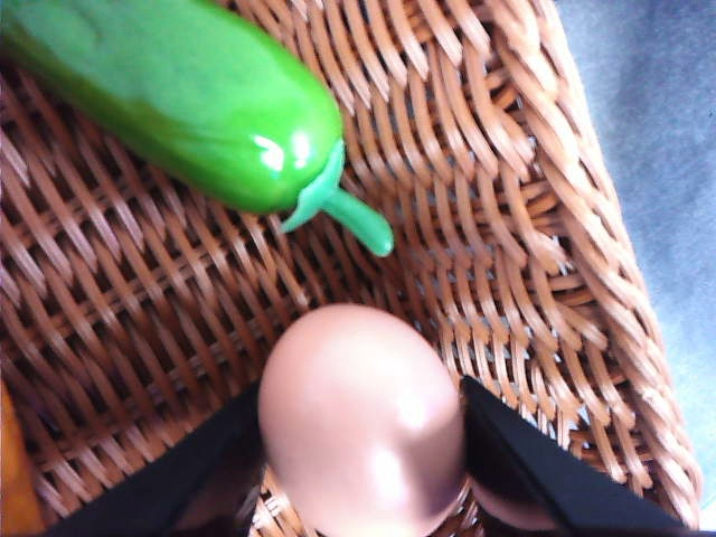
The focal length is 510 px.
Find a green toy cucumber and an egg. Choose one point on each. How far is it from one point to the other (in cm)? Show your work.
Green toy cucumber: at (169, 96), depth ≈ 8.4 cm
Egg: at (363, 421), depth ≈ 9.1 cm
Offset across the image ≈ 6.4 cm
Depth offset = 9.1 − 8.4 = 0.7 cm
Distance = √(offset across the image² + depth offset²) = √(6.4² + 0.7²) = 6.4 cm
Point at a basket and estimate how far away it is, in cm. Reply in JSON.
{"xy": [527, 213], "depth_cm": 10.1}
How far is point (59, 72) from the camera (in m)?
0.086
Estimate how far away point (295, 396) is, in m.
0.095
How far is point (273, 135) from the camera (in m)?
0.088
